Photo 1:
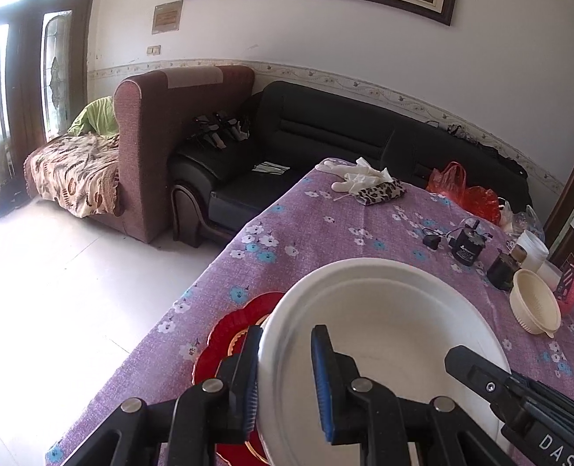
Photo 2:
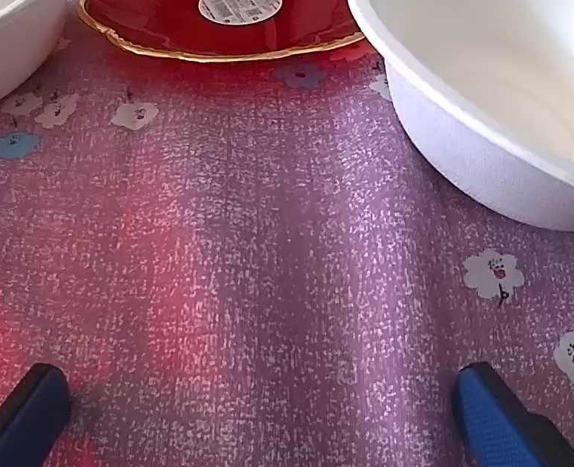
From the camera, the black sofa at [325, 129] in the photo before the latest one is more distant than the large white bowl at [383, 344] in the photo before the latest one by 133.4 centimeters.
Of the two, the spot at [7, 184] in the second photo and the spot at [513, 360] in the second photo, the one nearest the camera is the spot at [513, 360] in the second photo.
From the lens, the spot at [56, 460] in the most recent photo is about 9.7 centimeters away.
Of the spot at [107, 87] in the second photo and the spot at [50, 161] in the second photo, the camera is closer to the spot at [50, 161] in the second photo.
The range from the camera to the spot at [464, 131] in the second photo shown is 10.9 centimeters.
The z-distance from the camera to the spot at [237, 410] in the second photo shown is 10.8 centimeters.
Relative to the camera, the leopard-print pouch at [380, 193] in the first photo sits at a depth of 58.1 centimeters.
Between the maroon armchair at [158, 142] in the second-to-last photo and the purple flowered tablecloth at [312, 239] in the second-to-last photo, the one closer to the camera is the purple flowered tablecloth.
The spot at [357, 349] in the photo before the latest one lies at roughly 14.4 centimeters from the camera.
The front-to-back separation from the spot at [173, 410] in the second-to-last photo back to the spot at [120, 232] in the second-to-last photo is 139.1 centimeters.
